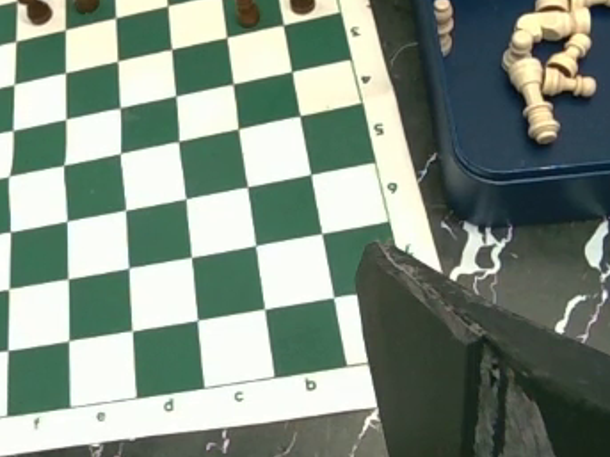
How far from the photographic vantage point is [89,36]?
0.503 m

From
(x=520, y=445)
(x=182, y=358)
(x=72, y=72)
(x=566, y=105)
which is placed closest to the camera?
(x=520, y=445)

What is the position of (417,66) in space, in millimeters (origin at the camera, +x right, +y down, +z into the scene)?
(65, -97, 469)

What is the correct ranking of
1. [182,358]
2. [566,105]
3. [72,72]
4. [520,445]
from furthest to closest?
1. [72,72]
2. [566,105]
3. [182,358]
4. [520,445]

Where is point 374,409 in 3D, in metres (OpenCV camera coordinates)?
(0.032, 0.088, 0.395)

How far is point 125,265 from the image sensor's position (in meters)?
0.435

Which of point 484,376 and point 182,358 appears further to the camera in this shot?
point 182,358

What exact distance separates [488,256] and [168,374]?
0.583 feet

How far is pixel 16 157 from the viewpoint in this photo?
18.54 inches

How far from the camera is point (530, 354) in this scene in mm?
95

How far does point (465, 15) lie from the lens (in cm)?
47.6

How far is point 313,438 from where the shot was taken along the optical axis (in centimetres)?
39.2

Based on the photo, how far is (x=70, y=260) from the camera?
0.439 metres

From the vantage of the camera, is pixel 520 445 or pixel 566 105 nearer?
pixel 520 445

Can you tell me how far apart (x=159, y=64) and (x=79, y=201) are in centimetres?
10.5

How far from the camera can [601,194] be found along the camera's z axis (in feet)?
1.307

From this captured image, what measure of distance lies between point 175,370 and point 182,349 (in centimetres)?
1.2

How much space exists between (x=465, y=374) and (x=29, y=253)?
1.274 feet

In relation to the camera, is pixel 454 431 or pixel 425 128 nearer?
pixel 454 431

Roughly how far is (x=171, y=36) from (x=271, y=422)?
254 mm

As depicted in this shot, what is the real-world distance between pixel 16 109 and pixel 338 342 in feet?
0.851

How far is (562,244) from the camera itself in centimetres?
41.9

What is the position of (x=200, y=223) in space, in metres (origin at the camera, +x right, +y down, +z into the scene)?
(-0.061, -0.003, 0.441)
